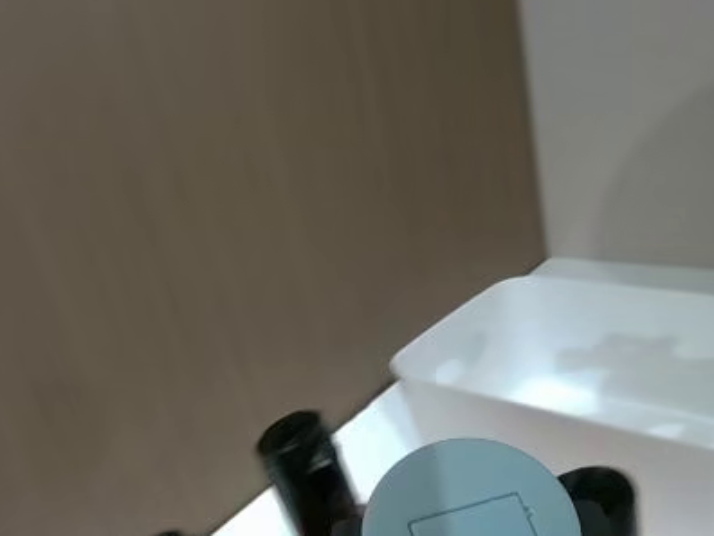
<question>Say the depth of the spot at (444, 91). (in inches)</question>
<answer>around 31.7 inches</answer>
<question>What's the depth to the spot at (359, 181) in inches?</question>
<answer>around 28.0 inches</answer>
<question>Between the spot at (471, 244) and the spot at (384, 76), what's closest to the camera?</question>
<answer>the spot at (384, 76)</answer>
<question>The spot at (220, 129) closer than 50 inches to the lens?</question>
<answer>yes</answer>
